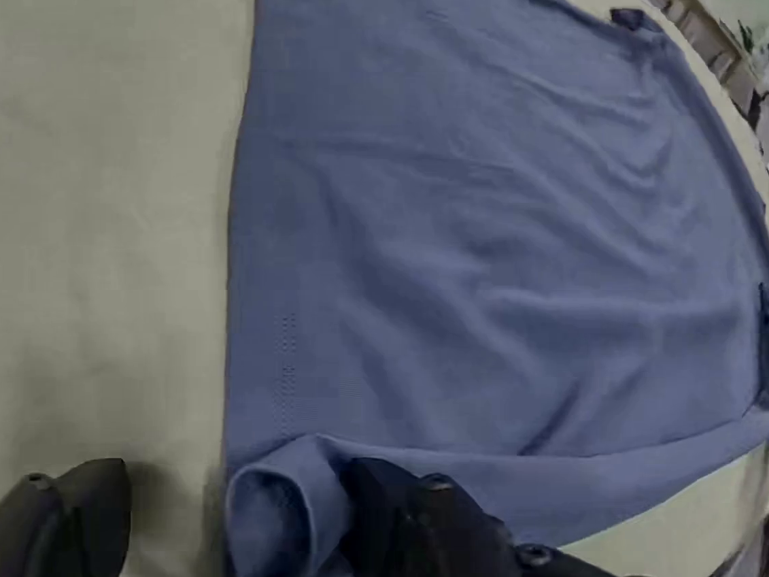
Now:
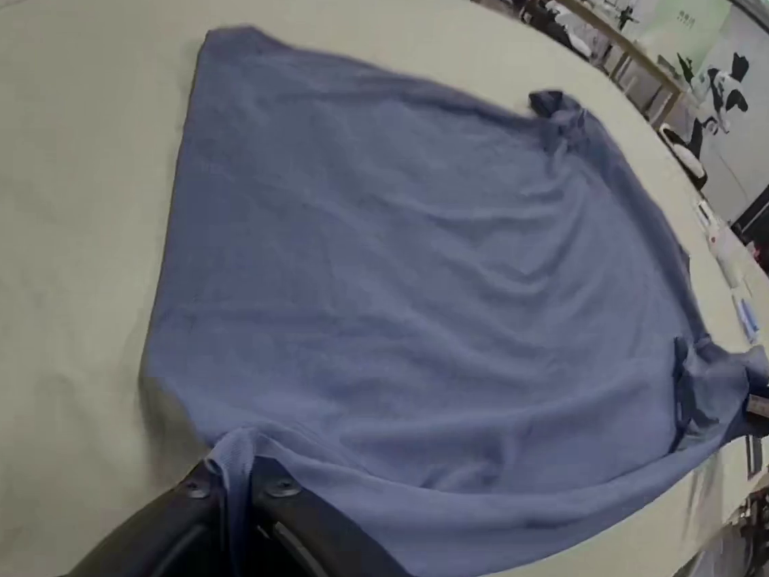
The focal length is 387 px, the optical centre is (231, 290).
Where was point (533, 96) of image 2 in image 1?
[614, 12]
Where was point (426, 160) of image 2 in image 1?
[525, 37]
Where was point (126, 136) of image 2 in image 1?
out of view
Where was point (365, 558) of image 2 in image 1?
on the gripper
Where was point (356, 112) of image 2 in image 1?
out of view
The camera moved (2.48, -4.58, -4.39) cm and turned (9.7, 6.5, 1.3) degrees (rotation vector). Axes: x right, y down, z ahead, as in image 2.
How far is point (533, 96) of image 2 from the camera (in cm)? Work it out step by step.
In image 1: (614, 12)
Lens distortion: too large to triangulate
Depth by eye: about 37.0 cm
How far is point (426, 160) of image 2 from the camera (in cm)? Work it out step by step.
In image 1: (525, 37)
Lens distortion: too large to triangulate
Depth by eye: about 28.4 cm
